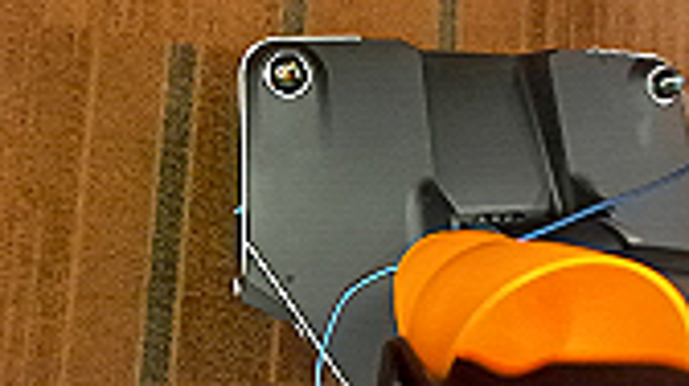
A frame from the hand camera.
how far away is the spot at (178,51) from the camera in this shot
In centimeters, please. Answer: 67.8
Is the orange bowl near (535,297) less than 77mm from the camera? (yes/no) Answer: no
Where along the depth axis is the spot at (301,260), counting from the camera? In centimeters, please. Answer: 41.5
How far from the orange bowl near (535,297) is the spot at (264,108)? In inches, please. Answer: 13.9
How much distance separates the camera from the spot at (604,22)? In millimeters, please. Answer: 878
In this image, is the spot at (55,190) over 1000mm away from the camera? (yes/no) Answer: no
